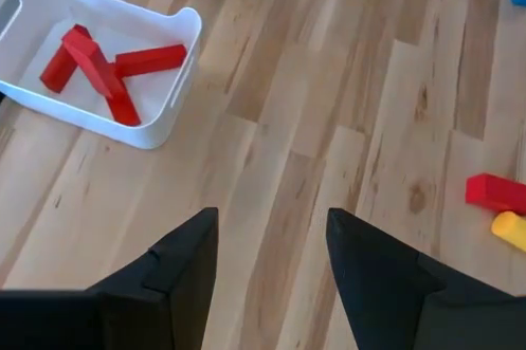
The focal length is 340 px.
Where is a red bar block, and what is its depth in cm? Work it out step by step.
Position in the image: (502, 195)
Edges: (499, 210), (506, 179)
Apparent span = √((506 - 499)² + (210 - 179)²) = 32 px
Physical span ≈ 3.4 cm
Depth = focal length × physical span / apparent span = 340 × 3.4 / 32 = 36.1 cm
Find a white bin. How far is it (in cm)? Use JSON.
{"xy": [128, 29], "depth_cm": 39.4}
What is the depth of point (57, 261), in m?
0.335
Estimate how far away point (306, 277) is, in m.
0.350
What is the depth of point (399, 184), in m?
0.386
